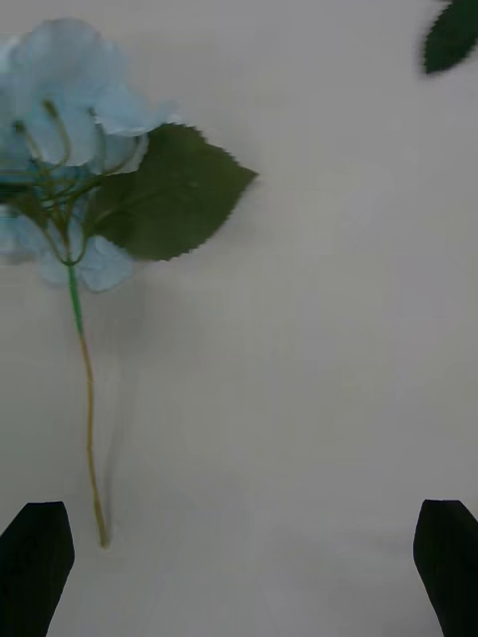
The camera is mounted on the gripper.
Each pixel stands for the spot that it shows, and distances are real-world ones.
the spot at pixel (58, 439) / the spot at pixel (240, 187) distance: 225 millimeters
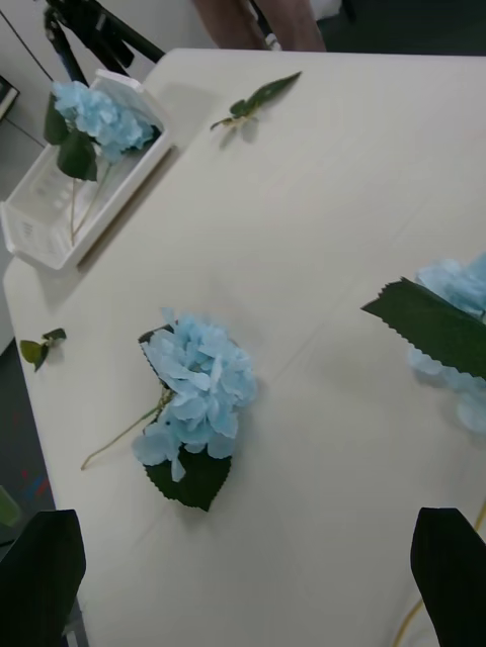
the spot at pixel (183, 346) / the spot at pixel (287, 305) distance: 119 millimeters
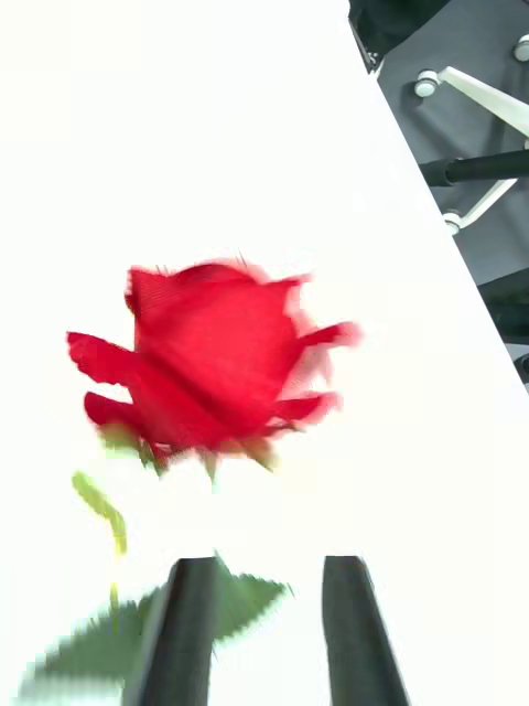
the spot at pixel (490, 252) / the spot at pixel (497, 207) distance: 133 millimeters
